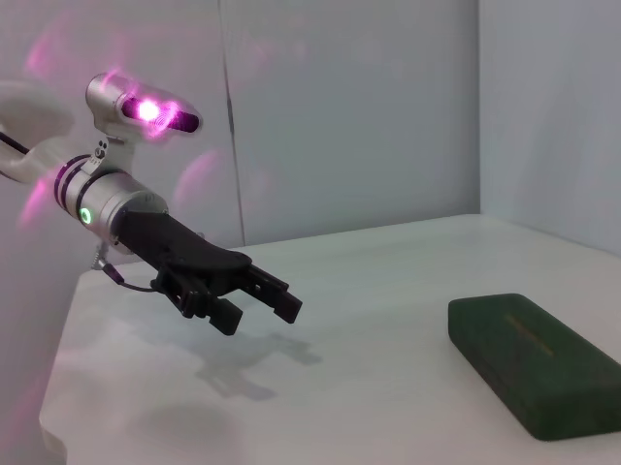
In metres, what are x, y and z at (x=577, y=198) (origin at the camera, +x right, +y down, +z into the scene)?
(0.301, -0.042, 0.683)

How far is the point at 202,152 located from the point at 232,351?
0.32m

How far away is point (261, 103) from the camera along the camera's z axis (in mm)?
727

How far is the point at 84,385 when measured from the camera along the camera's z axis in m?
0.42

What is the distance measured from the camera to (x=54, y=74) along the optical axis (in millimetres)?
637

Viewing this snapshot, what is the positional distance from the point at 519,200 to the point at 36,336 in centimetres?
63.0

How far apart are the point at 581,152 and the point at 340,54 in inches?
12.28

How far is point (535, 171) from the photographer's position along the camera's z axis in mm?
743

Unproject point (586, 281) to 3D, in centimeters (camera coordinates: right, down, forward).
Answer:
(26.5, 4.7, 58.4)

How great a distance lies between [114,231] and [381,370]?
0.701ft

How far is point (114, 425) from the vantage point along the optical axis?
1.224 ft

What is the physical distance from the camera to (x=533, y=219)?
764 millimetres

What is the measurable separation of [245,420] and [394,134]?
1.751 feet

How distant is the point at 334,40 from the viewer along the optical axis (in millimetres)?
742

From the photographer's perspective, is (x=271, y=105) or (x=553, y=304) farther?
(x=271, y=105)

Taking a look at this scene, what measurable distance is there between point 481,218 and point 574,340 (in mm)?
465

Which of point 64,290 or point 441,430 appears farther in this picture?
point 64,290

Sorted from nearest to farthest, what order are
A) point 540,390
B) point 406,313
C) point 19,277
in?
point 540,390, point 406,313, point 19,277

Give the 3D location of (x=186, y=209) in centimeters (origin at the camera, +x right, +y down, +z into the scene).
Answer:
(-16.1, -3.0, 72.6)

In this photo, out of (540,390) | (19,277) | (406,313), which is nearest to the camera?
(540,390)

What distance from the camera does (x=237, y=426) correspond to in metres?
0.37

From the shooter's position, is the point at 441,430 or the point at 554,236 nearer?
the point at 441,430

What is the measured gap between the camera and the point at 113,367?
44.9 cm
